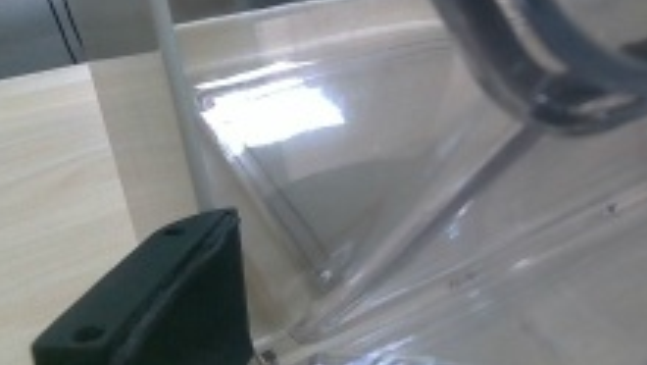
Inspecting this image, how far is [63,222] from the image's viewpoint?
0.320 metres

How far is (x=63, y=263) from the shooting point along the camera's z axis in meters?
0.301

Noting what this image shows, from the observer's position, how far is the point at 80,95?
399 millimetres

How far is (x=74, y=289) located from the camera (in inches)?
11.40

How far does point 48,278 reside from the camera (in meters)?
0.294
